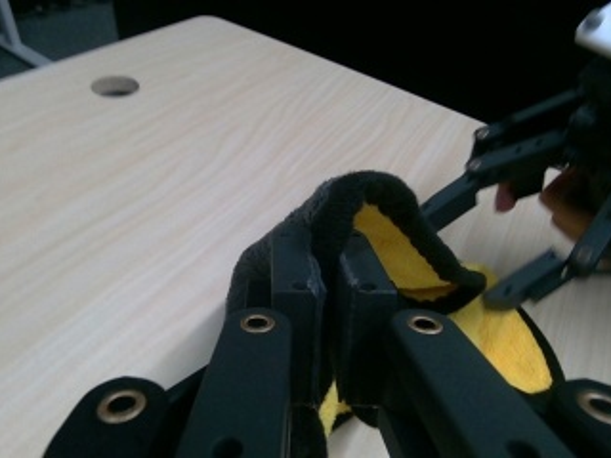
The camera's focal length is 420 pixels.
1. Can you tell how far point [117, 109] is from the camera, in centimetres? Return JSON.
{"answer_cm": 40.3}
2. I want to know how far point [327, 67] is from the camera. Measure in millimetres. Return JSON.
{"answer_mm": 549}
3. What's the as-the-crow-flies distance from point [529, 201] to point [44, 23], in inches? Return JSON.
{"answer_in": 94.9}
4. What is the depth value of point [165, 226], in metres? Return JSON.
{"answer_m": 0.307}
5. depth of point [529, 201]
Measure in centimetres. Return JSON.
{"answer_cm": 40.9}
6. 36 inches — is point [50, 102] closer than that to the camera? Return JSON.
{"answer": true}
